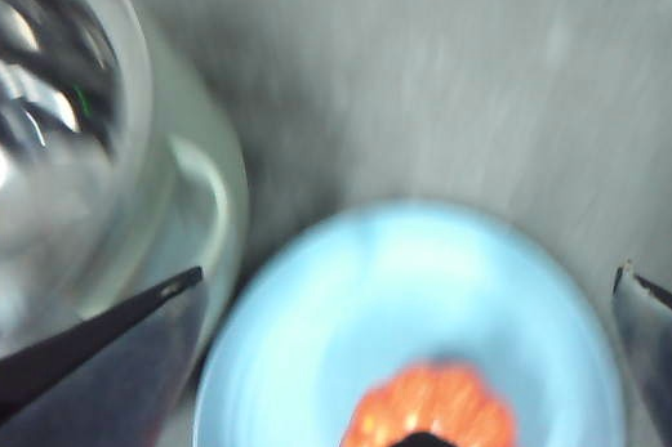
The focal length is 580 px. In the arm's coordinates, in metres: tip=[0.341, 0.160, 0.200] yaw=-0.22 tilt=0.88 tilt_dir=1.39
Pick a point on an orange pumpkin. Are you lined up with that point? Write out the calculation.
Orange pumpkin: at (444, 401)
Going straight down, the gripper lands at: (423, 381)
Gap right in the image ≈ 0.009 m
Gap up in the image ≈ -0.008 m
Image right, in the arm's axes = (cos(yaw), sin(yaw)) = (cos(-0.22), sin(-0.22)) = (0.976, -0.218)
Image up, in the arm's axes = (-sin(yaw), cos(yaw)) = (0.218, 0.976)
Move = gap right × image right + gap up × image up = 0.009 × (0.976, -0.218) + (-0.008) × (0.218, 0.976) = (0.007, -0.010) m
Goal = tip + move = (0.341, 0.160) + (0.007, -0.010) = (0.348, 0.150) m
Length of the move = √(0.007² + (-0.010)²) = 0.012 m
Lined up (within 0.02 m)? 0.012 < 0.02, so yes
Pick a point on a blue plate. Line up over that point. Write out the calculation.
Blue plate: at (386, 287)
Going straight down, the gripper lands at: (423, 381)
Gap right in the image ≈ -0.021 m
Gap up in the image ≈ 0.057 m
Image right, in the arm's axes = (cos(yaw), sin(yaw)) = (cos(-0.22), sin(-0.22)) = (0.976, -0.218)
Image up, in the arm's axes = (-sin(yaw), cos(yaw)) = (0.218, 0.976)
Move = gap right × image right + gap up × image up = -0.021 × (0.976, -0.218) + 0.057 × (0.218, 0.976) = (-0.008, 0.060) m
Goal = tip + move = (0.341, 0.160) + (-0.008, 0.060) = (0.333, 0.220) m
Length of the move = √((-0.008)² + 0.060²) = 0.061 m
Already lined up (within 0.02 m)? 0.061 ≥ 0.02, so no
